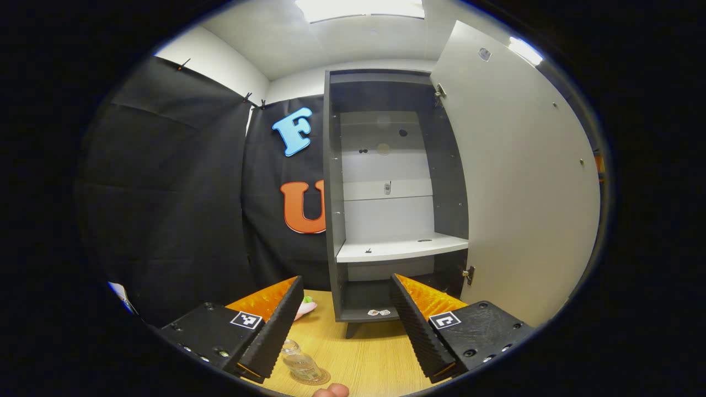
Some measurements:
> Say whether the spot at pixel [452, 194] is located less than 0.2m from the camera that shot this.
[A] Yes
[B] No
B
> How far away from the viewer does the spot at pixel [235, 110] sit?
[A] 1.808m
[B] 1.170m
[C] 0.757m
C
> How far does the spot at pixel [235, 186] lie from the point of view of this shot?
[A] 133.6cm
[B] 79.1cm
B
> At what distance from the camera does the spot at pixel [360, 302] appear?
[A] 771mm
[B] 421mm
B
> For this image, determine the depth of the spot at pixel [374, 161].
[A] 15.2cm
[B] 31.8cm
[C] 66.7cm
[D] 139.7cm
C
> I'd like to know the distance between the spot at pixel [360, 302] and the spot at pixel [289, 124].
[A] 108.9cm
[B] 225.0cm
A
